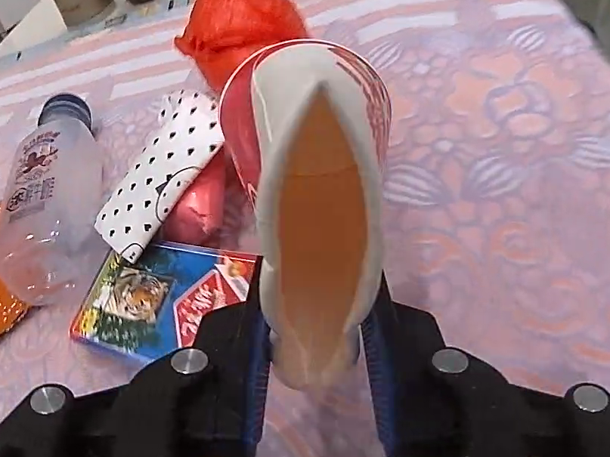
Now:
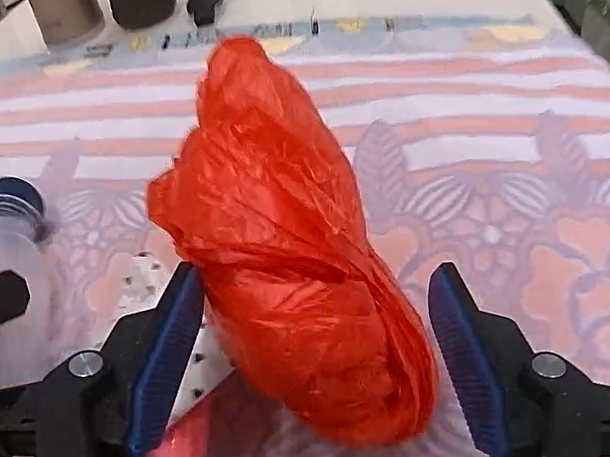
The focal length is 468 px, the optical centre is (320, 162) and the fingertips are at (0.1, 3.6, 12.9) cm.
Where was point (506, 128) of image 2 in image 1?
[434, 8]
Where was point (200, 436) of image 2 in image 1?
[216, 186]
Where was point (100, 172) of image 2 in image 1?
[131, 91]
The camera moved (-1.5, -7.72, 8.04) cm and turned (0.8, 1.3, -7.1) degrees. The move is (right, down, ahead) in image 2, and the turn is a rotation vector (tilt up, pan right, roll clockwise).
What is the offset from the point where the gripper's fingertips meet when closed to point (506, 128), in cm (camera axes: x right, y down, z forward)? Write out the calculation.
In image 1: (434, 8)
Lens distortion: too large to triangulate
Depth by eye ≈ 24.7 cm
Right of the camera ≈ 10.5 cm
Down from the camera ≈ -1.9 cm
Offset = (right, down, depth) − fingertips = (10.5, -1.9, 24.7) − (0.1, 3.6, 12.9) = (10.4, -5.5, 11.8) cm
Between the fingers? no
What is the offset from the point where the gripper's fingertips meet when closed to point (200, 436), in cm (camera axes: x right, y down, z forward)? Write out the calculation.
In image 1: (216, 186)
Lens distortion: too large to triangulate
Depth by eye ≈ 12.4 cm
Right of the camera ≈ -3.7 cm
Down from the camera ≈ 8.5 cm
Offset = (right, down, depth) − fingertips = (-3.7, 8.5, 12.4) − (0.1, 3.6, 12.9) = (-3.8, 4.9, -0.5) cm
Between the fingers? no
